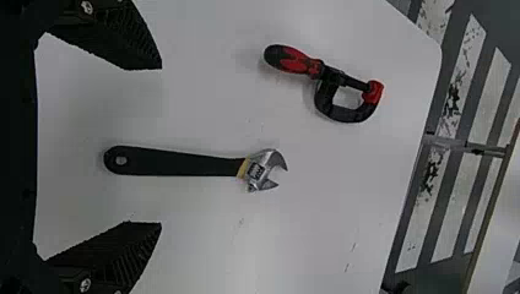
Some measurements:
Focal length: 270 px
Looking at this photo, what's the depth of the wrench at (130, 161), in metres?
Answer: 0.23 m.
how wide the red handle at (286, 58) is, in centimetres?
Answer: 2 cm.
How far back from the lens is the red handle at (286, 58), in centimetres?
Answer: 27 cm.
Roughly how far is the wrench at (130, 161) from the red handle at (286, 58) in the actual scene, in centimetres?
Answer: 18 cm.
